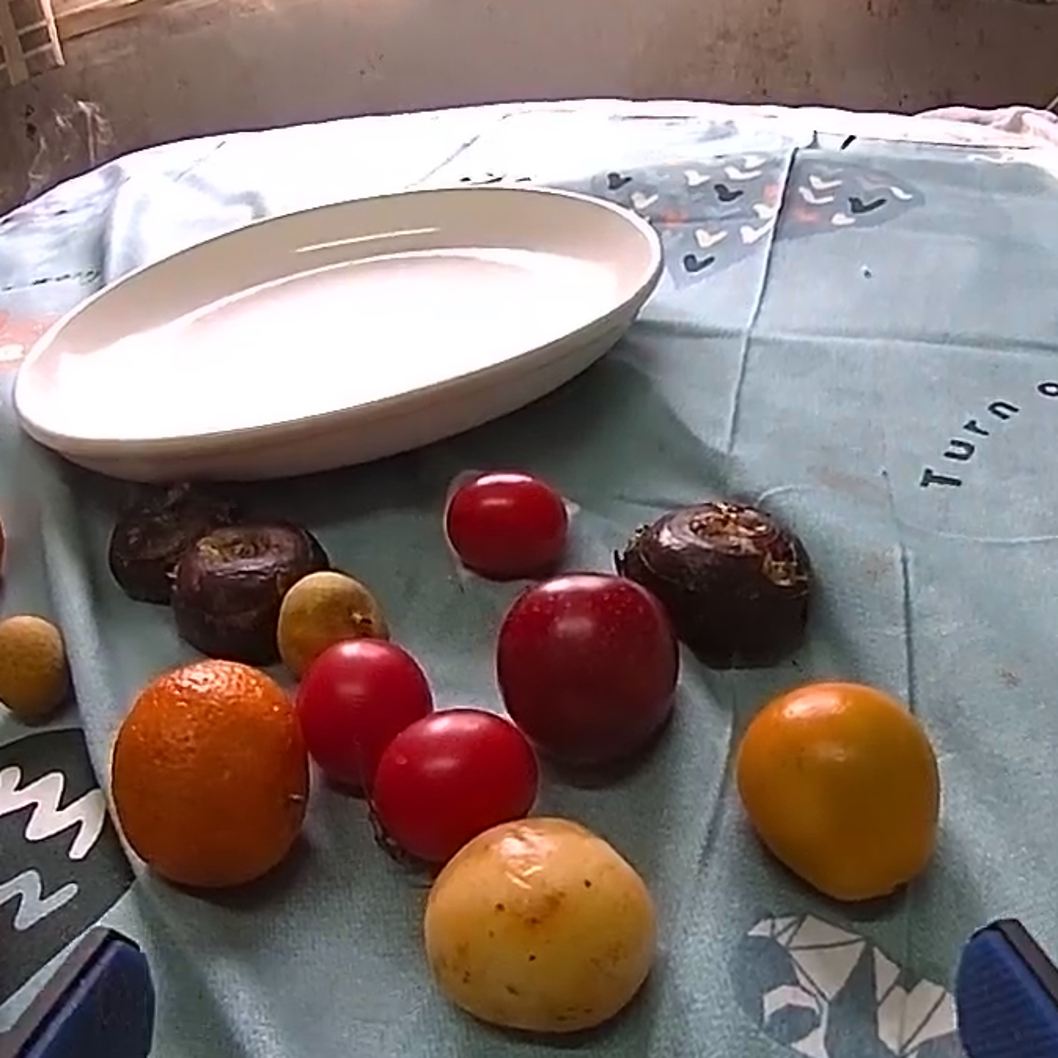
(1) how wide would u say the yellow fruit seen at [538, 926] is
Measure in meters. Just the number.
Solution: 0.038
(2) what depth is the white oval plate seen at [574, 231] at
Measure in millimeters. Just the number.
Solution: 396
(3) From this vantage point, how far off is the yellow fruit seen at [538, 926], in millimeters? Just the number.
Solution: 145
